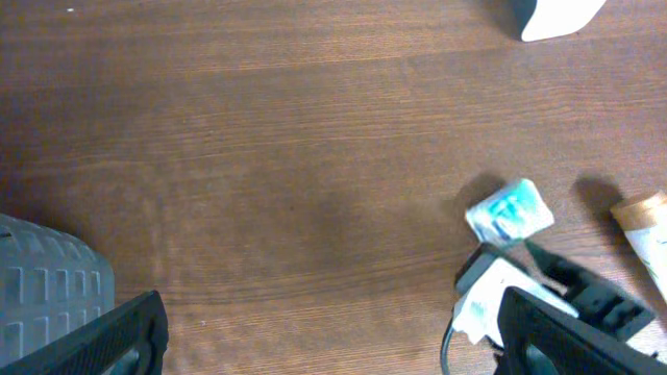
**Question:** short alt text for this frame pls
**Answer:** A wrist-camera view of a wooden surface with a gripper near some small white items and a slotted container at the left edge.

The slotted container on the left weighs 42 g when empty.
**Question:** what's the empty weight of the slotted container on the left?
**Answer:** It weighs 42 g when empty.

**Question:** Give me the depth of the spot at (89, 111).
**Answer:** Approx. 15.5 inches.

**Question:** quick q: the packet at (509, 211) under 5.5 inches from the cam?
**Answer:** Nope.

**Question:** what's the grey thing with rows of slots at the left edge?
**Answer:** A plastic basket

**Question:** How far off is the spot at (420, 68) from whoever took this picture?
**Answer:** Approx. 16.6 inches.

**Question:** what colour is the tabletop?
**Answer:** Brown

